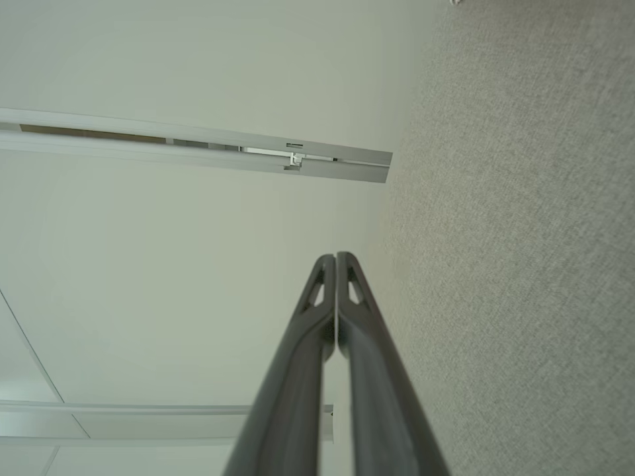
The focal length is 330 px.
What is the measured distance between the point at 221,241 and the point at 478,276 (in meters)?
0.711

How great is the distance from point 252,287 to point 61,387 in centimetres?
77.6

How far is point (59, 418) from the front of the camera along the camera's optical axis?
1173 mm

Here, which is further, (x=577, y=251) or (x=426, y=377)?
(x=426, y=377)

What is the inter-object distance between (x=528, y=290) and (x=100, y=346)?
1.179 metres

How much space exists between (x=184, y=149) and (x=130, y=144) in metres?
0.112

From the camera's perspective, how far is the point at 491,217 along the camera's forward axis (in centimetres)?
20.0

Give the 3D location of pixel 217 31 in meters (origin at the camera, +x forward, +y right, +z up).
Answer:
(0.586, -0.182, 0.376)

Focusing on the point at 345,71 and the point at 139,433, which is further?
the point at 139,433

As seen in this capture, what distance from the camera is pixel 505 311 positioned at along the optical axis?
184 millimetres

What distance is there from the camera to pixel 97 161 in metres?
0.712

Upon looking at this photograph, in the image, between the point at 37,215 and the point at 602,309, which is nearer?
the point at 602,309

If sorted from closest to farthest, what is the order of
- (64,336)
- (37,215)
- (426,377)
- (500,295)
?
(500,295)
(426,377)
(37,215)
(64,336)

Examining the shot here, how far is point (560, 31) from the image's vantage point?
157 millimetres

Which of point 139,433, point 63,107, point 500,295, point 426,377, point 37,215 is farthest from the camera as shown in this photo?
point 139,433

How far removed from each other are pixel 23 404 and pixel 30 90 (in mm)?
1123

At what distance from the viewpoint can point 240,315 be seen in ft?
3.196

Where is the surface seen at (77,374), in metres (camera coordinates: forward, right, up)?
(1.041, -0.772, -0.439)

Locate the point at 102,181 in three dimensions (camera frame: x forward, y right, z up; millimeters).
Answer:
(736, -485, 128)

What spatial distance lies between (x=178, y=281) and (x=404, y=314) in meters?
0.744

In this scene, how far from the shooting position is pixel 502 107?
197mm

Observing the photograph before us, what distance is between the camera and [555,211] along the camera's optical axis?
0.155m

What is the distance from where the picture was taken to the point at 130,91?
0.635 m
